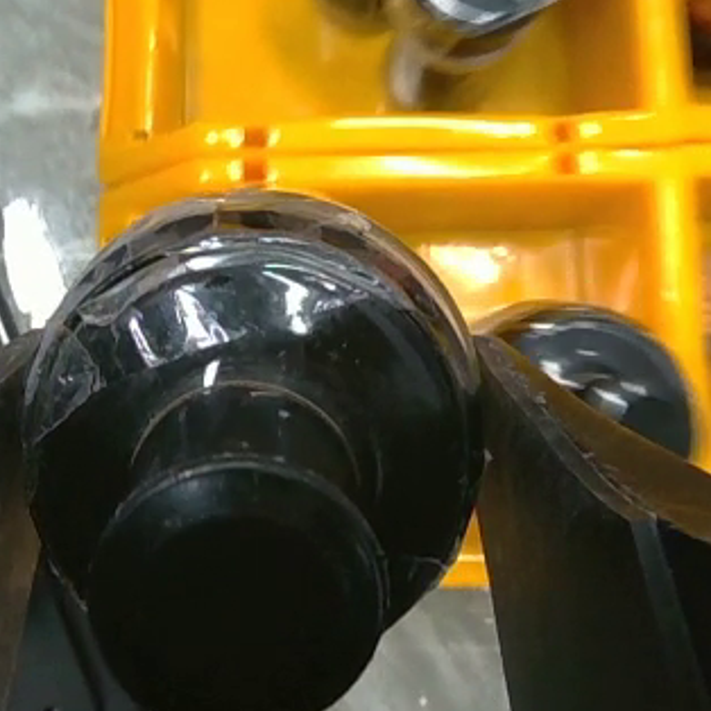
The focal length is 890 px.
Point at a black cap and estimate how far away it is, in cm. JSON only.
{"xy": [232, 383], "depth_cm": 10.2}
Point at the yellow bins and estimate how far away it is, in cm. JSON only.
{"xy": [300, 139], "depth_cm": 25.3}
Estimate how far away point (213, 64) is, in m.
0.337
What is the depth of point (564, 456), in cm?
9.0
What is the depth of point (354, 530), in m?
0.086
